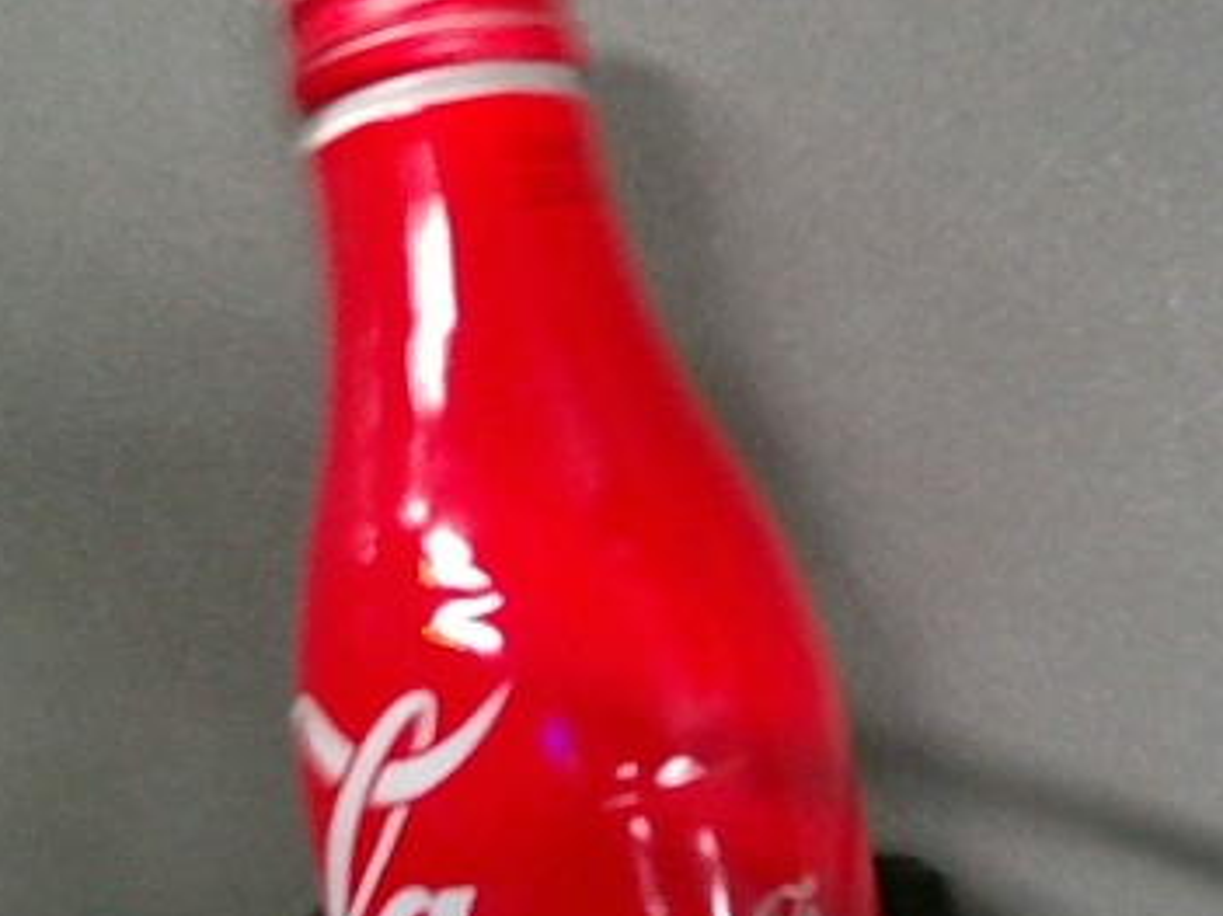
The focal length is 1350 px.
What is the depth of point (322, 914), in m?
0.133
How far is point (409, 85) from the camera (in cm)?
11.9
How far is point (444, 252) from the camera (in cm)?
11.7
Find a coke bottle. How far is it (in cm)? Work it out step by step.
Position in the image: (587, 813)
Opposite edges: (301, 642), (784, 555)
Apparent size = √((784 − 301)² + (642 − 555)²) = 491 px
Physical size ≈ 4.4 cm
Depth = focal length × physical size ÷ apparent size = 1350 × 4.4 ÷ 491 = 12.1 cm
